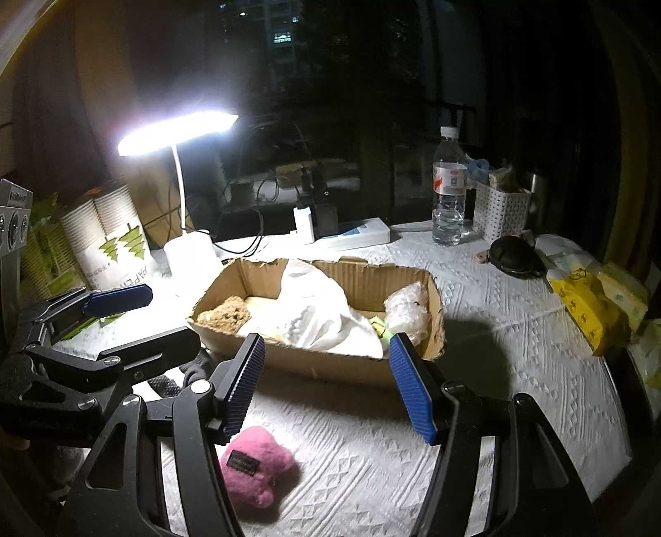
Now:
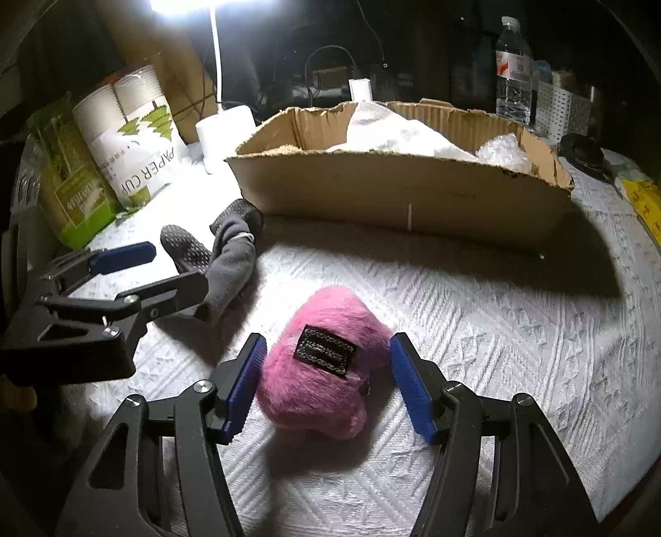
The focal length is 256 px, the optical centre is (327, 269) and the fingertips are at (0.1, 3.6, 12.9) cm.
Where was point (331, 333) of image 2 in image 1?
[245, 454]
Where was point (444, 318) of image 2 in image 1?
[330, 445]
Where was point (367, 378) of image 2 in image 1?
[272, 477]
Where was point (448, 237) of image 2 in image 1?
[344, 384]
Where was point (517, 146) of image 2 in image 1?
[418, 298]
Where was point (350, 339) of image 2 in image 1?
[255, 457]
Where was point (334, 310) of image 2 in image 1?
[248, 442]
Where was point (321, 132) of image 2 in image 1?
[262, 279]
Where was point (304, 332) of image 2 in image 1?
[232, 453]
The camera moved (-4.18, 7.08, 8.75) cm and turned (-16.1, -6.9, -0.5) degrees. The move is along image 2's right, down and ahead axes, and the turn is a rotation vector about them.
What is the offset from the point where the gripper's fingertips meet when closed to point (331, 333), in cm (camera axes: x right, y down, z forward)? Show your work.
In image 1: (245, 454)
Lens distortion: too large to triangulate
Depth: about 10.9 cm
Right of the camera = (x - centre x) * depth / focal length = (331 - 327) * 10.9 / 256 = 0.2 cm
Down from the camera = (y - centre y) * depth / focal length = (333 - 269) * 10.9 / 256 = 2.7 cm
From the fingertips = (right, down, depth) - fingertips = (0.2, 2.7, 10.9) - (0.1, 3.6, 12.9) = (0.1, -0.9, -2.0) cm
Between the fingers? maybe
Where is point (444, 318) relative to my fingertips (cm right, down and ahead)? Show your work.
In image 1: (330, 445)
Lens distortion: too large to triangulate
Depth: about 13.6 cm
Right of the camera: about 6.9 cm
Down from the camera: about 2.9 cm
From the fingertips = (right, down, depth) - fingertips = (6.9, 2.9, 13.6) - (0.1, 3.6, 12.9) = (6.8, -0.7, 0.7) cm
Between the fingers? no
